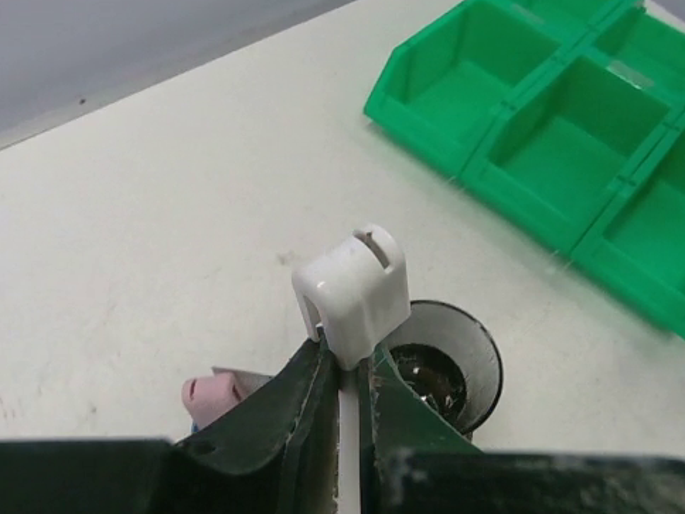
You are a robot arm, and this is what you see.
In this picture, how far from the camera is the point at 477,71? Measure in cm. 63.2
The point at 24,159 is how far from the camera? Measure in cm. 54.1
depth of the point at 447,442
Measure in cm. 7.6
What's the distance to the point at 211,17 from the camera position? Measure in cm. 64.1
